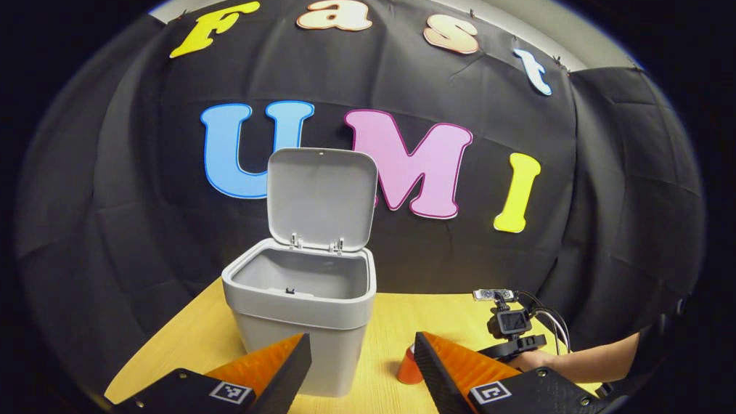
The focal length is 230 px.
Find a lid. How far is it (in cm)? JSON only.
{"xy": [321, 179], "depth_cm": 38.5}
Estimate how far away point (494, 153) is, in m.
0.596
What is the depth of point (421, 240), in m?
0.700
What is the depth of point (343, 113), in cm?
52.1
